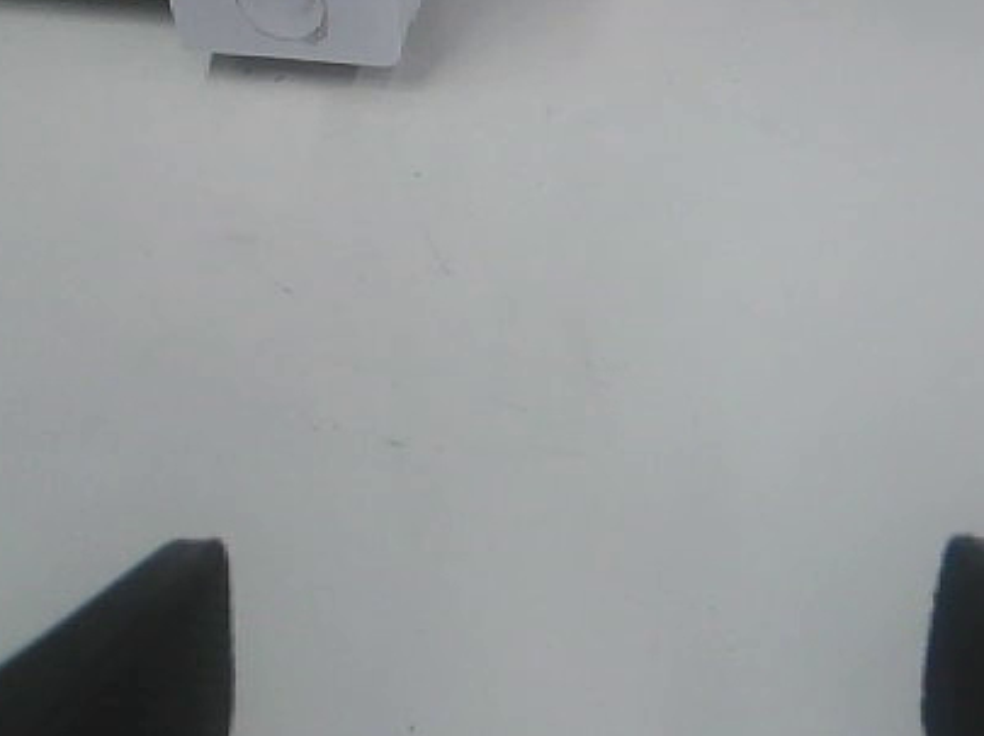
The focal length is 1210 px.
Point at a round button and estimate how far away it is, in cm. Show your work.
Pixel: (280, 3)
Endpoints: (239, 3), (324, 3)
Apparent size = 324 - 239 = 85 px
Actual size ≈ 3.5 cm
Distance = focal length · actual size / apparent size = 1210 · 3.5 / 85 = 49.8 cm
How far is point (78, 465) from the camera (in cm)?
40.5
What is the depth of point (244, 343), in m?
0.440
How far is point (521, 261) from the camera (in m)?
0.472
